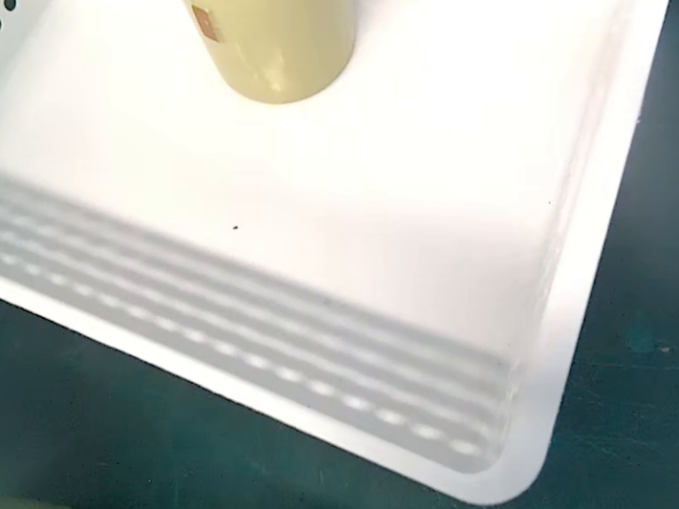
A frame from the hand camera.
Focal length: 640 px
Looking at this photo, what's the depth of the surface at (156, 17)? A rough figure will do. Around 38 centimeters
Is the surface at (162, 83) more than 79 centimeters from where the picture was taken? No
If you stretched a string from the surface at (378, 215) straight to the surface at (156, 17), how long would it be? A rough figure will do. Around 18 centimeters
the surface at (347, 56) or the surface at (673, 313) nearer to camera The surface at (673, 313)
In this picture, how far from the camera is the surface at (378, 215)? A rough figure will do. Around 31 centimeters
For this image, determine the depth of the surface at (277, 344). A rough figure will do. Around 29 centimeters
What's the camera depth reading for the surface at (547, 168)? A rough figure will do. Around 31 centimeters
